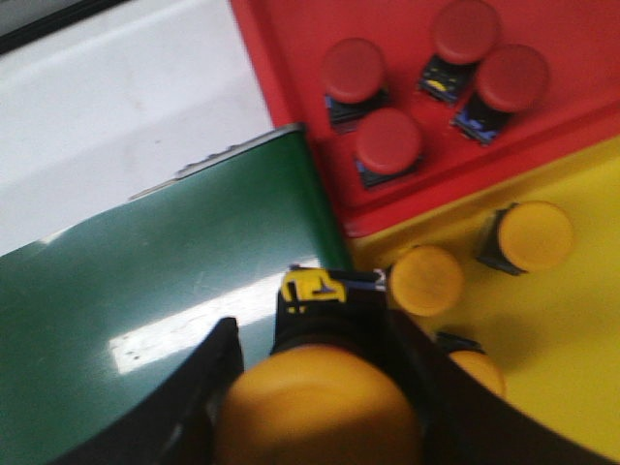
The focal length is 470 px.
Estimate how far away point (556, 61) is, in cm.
32.9
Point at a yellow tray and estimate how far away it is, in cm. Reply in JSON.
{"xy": [547, 325], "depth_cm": 31.4}
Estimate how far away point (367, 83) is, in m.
0.264
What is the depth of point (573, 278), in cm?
31.6
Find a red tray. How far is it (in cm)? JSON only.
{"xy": [289, 34], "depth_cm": 35.2}
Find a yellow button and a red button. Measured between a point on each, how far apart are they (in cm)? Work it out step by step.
Yellow button: at (537, 237), depth ~ 24.5 cm
Red button: at (354, 65), depth ~ 26.5 cm
Gap across the image ~ 13.3 cm
Depth gap = 26.5 - 24.5 = 2.0 cm
Distance = sqrt(gap across the image**2 + depth gap**2) = sqrt(13.3**2 + 2.0**2) = 13.4 cm
